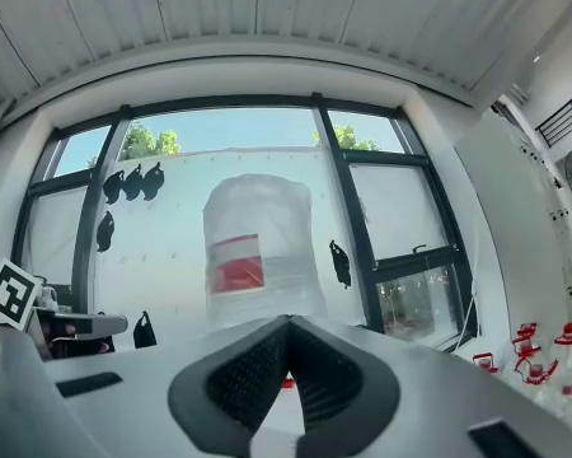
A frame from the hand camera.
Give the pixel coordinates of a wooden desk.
wooden desk not found

The surface at (303, 99) is how far from the camera, in mm? Number only.
1526

